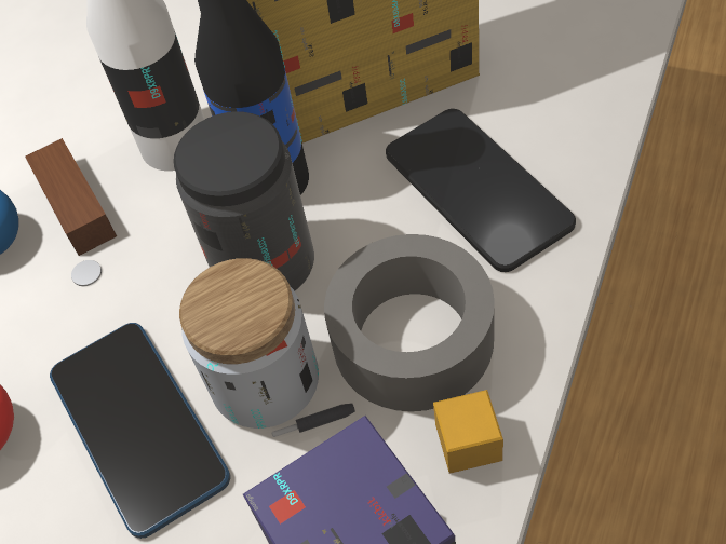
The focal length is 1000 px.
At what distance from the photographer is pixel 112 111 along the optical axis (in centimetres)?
86.8

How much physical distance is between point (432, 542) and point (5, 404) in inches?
14.79

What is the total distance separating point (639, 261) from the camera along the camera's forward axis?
1.440 meters

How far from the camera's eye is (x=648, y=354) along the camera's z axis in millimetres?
1355

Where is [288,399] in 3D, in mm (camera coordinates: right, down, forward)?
(-49, 84, 656)

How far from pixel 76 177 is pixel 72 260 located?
0.067 m

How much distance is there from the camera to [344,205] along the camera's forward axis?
782mm

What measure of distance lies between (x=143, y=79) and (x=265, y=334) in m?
0.248

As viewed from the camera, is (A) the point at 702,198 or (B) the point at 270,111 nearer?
(B) the point at 270,111

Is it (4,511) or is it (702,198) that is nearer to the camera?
(4,511)

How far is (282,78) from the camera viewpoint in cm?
70.1

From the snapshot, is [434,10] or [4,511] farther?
[434,10]

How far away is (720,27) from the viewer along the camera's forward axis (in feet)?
5.527

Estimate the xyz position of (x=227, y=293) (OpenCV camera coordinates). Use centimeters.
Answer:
(-8.5, 1.3, 62.1)

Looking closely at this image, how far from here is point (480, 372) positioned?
26.65 inches

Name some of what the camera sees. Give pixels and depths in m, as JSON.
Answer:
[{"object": "phone", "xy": [481, 190], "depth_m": 0.766}, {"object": "block", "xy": [70, 196], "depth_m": 0.778}]

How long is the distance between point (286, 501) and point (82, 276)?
1.311ft

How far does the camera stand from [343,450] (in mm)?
435
